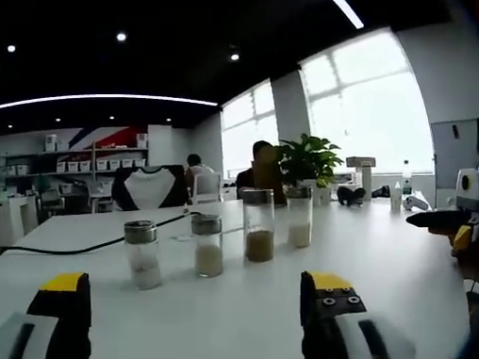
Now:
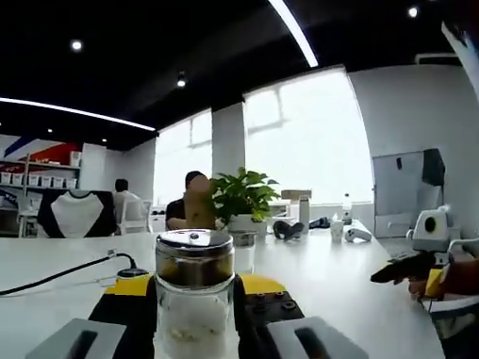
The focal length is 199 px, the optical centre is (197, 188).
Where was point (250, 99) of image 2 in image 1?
[306, 66]
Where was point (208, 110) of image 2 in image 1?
[267, 81]
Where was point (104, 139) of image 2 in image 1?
[168, 119]
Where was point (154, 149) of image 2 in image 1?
[219, 123]
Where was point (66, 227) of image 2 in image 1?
[140, 200]
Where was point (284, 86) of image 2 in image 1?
[336, 50]
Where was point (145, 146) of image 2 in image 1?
[210, 121]
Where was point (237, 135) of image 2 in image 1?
[298, 103]
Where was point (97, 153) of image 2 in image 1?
[163, 132]
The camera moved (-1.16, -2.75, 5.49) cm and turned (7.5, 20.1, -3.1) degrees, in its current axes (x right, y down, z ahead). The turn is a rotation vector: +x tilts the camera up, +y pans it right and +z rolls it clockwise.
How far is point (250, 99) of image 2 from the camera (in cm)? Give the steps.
Match in image 1: (306, 66)
Lens distortion: too large to triangulate
Depth by eye: about 281.6 cm
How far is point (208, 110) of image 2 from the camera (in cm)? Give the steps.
Match in image 1: (267, 81)
Lens distortion: too large to triangulate
Depth by eye: about 335.3 cm
